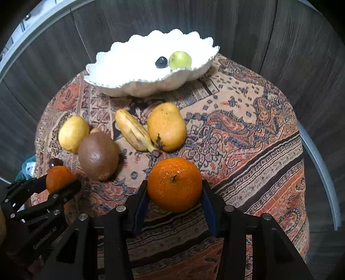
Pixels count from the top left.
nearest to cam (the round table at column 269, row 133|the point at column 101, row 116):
round table at column 269, row 133
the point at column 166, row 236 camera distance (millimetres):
127
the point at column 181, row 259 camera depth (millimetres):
113
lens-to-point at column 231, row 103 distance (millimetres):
206
